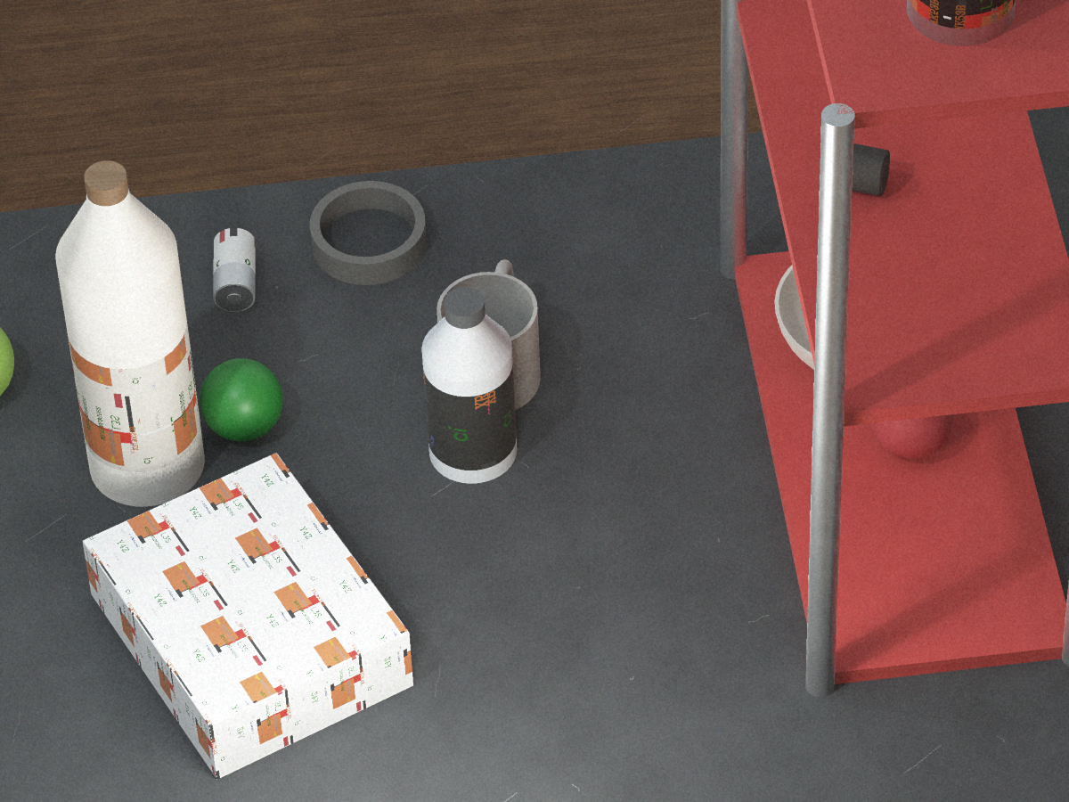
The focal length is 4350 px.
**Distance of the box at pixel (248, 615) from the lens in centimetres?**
approx. 313cm

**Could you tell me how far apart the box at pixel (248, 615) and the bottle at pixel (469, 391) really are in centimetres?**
approx. 24cm

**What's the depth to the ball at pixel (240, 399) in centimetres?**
approx. 328cm

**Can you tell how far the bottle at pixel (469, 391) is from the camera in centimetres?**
approx. 322cm

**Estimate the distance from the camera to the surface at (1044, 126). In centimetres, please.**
approx. 353cm

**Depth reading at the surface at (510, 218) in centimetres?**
approx. 348cm

